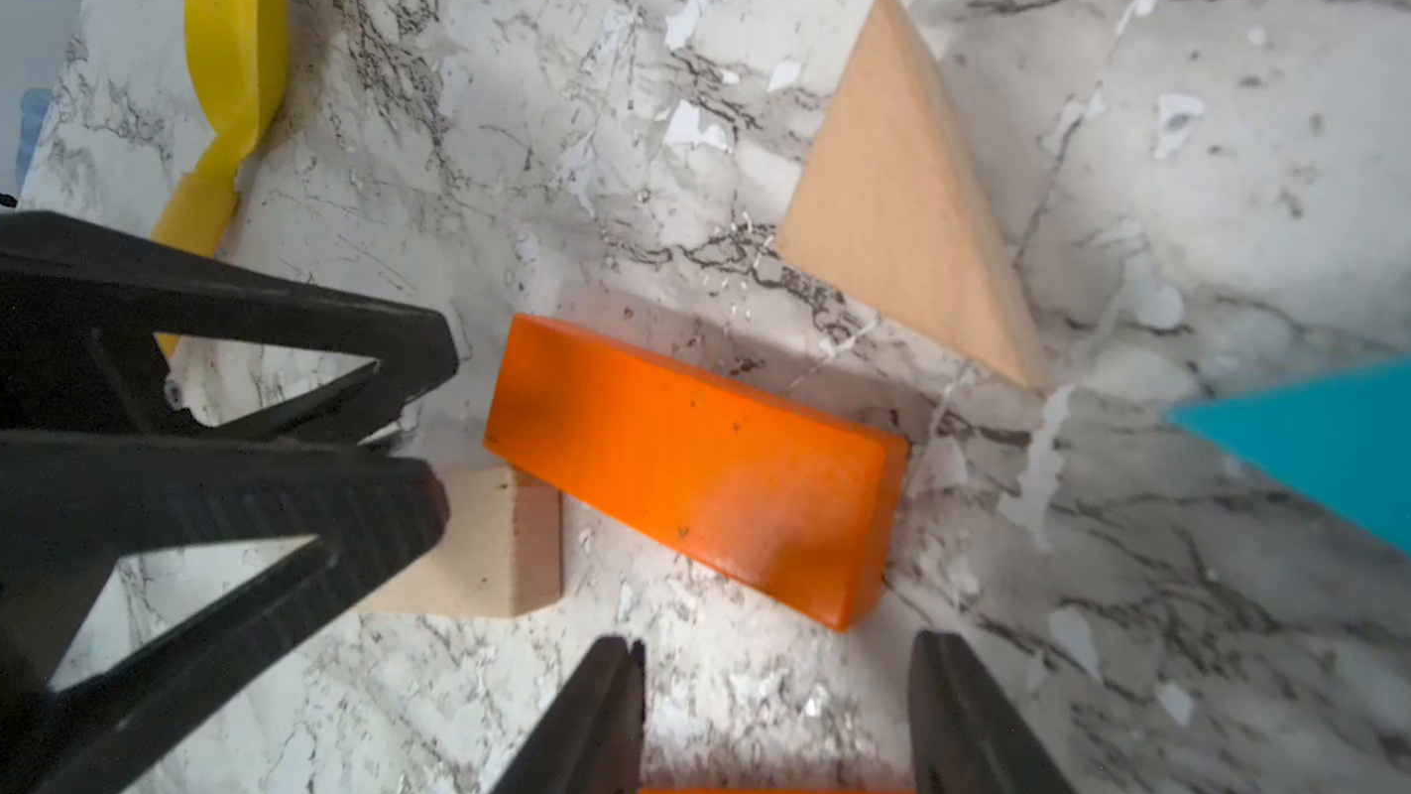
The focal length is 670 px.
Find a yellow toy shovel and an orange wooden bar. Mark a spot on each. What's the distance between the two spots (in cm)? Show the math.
Yellow toy shovel: at (234, 20), depth: about 21.2 cm
Orange wooden bar: at (757, 483), depth: about 10.7 cm
Offset in the image plane: about 19.9 cm
Depth offset = 21.2 - 10.7 = 10.5 cm
Straight-line distance = sqrt(offset in the image plane^2 + depth offset^2) = sqrt(19.9^2 + 10.5^2) = 22.5 cm
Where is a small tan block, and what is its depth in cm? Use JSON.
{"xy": [492, 570], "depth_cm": 13.3}
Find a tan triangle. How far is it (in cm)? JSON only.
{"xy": [888, 226], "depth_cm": 8.9}
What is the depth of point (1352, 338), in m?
0.085
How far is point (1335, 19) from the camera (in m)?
0.091
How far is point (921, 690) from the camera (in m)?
0.084
